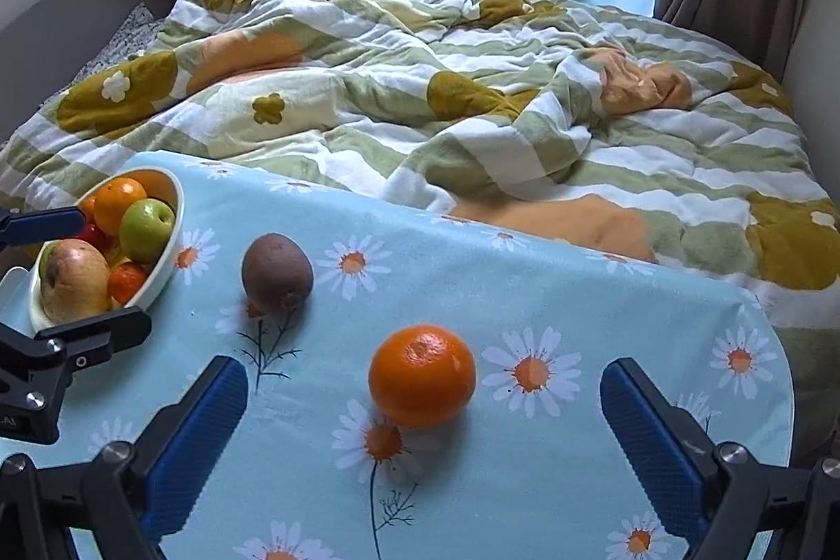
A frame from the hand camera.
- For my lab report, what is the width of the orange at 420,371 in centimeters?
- 5.6 cm wide.
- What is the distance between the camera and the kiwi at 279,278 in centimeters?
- 26.3 cm or so.
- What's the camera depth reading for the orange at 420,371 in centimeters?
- About 20.6 cm from the camera.
